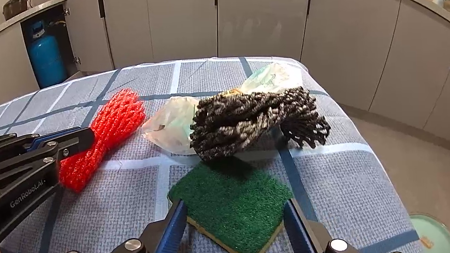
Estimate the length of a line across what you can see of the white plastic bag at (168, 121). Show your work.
Actual size ≈ 4.4 cm
Edges: (167, 150), (170, 97)
Size in pixels = √((170 − 167)² + (150 − 97)²) = 53 px
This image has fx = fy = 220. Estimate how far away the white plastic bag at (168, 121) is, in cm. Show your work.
Depth = focal length × actual size ÷ size in pixels = 220 × 4.4 ÷ 53 = 18.3 cm
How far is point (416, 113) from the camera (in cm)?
87.9
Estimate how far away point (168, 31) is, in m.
1.041
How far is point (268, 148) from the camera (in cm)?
19.4
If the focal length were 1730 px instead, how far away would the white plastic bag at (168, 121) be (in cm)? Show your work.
Depth = focal length × actual size ÷ size in pixels = 1730 × 4.4 ÷ 53 = 143.6 cm
